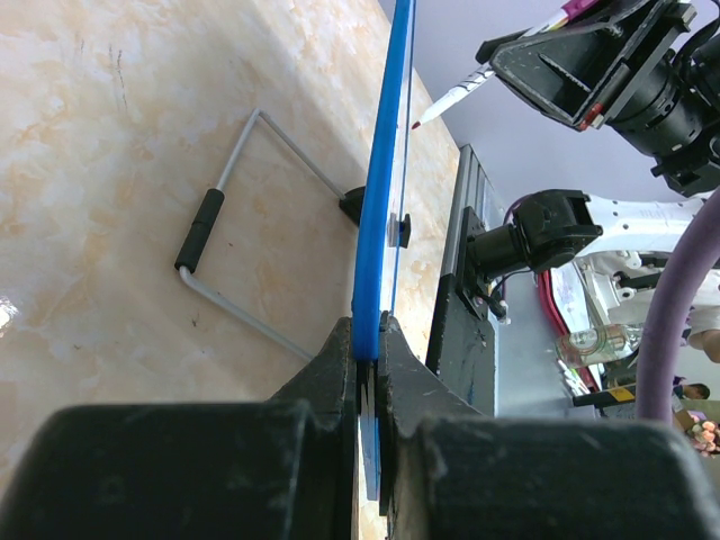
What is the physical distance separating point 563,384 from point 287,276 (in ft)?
2.372

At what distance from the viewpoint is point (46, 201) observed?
17.5 cm

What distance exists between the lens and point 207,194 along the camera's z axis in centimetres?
24.5

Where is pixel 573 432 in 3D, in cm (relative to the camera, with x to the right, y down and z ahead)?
(1.6, 1.2, 3.3)

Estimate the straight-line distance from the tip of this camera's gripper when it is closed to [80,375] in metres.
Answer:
0.113

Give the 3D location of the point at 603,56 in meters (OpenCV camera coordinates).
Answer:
(0.166, -0.149, 0.303)

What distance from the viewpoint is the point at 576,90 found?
31.2cm

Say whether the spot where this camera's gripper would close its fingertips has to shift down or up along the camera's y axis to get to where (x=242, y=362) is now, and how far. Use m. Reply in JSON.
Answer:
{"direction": "down", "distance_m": 0.029}

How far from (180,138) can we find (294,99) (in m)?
0.141

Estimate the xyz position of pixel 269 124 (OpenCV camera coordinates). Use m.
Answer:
(-0.070, -0.107, 0.320)

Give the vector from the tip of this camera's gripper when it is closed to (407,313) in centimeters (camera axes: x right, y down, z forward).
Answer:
(3.8, 2.0, 25.7)

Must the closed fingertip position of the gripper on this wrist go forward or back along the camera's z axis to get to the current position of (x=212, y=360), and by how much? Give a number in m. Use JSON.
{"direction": "forward", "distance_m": 0.067}

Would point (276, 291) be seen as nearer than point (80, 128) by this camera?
No

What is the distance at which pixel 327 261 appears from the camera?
326mm

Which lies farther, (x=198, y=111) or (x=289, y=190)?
(x=289, y=190)

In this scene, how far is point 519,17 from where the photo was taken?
677mm

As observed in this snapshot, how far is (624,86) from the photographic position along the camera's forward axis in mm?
304

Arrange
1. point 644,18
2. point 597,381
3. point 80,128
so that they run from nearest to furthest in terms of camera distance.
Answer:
point 80,128 → point 644,18 → point 597,381

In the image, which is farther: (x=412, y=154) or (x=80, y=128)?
(x=412, y=154)

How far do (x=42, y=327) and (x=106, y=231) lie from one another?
0.050m

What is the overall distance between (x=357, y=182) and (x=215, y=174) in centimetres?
17.0

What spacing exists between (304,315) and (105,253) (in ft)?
0.414

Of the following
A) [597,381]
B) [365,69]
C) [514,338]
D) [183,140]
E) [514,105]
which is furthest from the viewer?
[597,381]

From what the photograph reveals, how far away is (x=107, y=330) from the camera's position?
0.179 meters

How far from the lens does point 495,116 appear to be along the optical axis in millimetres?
785

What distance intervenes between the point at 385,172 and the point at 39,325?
142 mm

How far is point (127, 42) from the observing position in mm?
235
